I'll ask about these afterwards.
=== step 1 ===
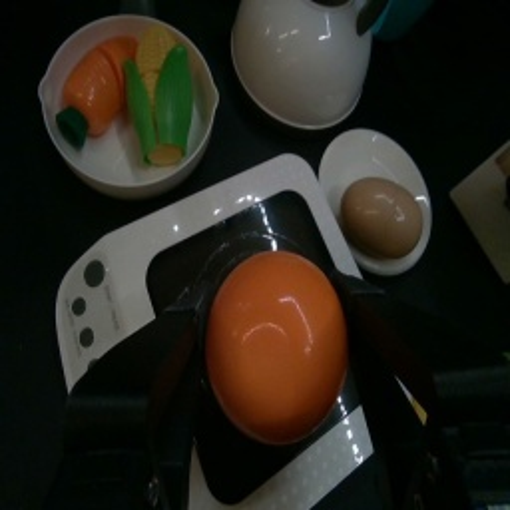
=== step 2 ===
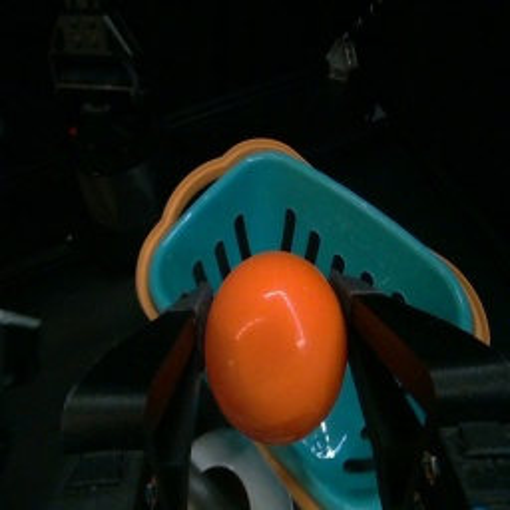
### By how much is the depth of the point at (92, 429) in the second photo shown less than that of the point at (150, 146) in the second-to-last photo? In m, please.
0.198 m

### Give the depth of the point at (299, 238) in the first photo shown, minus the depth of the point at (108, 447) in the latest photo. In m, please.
0.210 m

